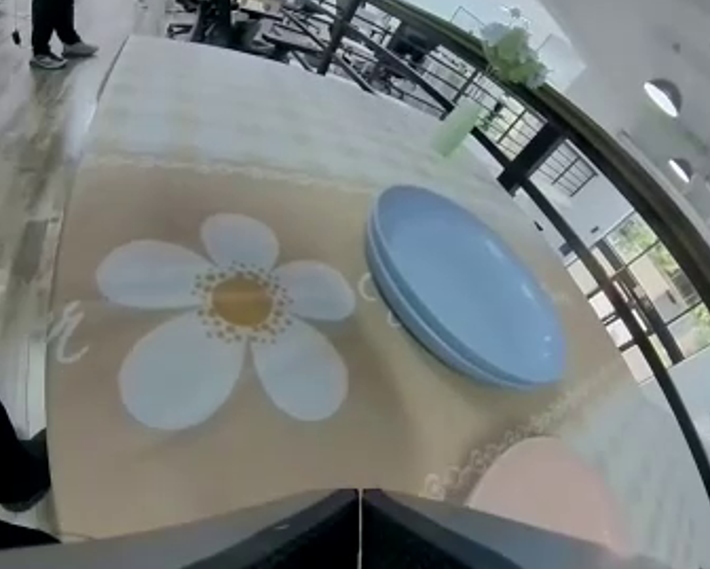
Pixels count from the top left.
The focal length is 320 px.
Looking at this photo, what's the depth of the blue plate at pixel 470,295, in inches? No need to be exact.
13 in
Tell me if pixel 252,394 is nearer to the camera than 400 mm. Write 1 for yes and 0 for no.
1
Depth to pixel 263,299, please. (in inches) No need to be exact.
8 in
